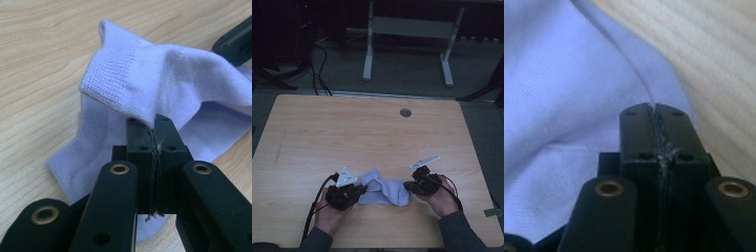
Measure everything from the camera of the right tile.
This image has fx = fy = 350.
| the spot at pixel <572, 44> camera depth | 12.0 cm |
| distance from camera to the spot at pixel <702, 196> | 7.5 cm |
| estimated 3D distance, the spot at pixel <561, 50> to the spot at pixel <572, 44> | 0.5 cm |
